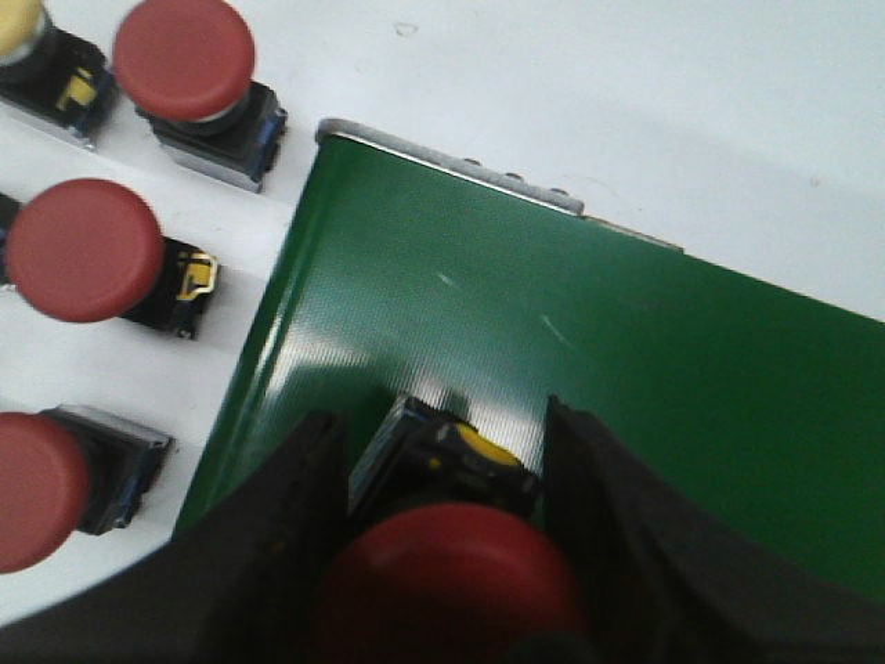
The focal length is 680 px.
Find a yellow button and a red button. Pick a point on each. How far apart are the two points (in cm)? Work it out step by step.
Yellow button: pixel (14, 24), depth: about 18.4 cm
Red button: pixel (183, 51), depth: about 18.6 cm
Difference across the image: about 4.5 cm
Depth difference = 18.6 - 18.4 = 0.2 cm
Total distance = sqrt(difference across the image^2 + depth difference^2) = sqrt(4.5^2 + 0.2^2) = 4.5 cm
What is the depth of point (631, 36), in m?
0.285
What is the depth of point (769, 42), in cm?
29.2
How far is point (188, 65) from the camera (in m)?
0.186
